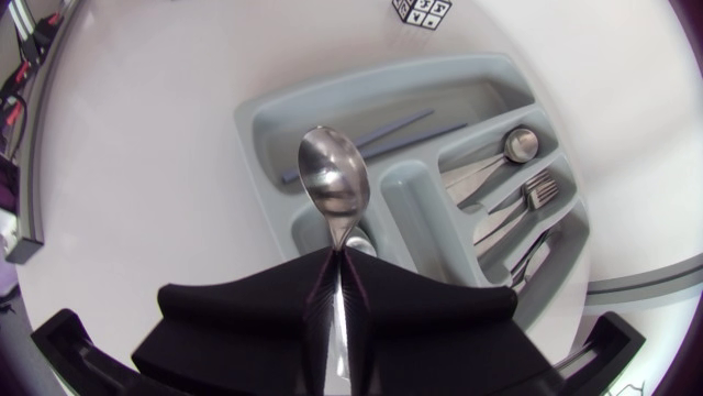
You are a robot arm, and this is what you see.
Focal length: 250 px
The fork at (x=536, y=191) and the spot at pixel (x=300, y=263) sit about 32 centimetres from each other.
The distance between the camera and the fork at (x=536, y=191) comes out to 25 centimetres.
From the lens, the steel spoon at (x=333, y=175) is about 9 centimetres away.
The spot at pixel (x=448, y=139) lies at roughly 19 centimetres from the camera.
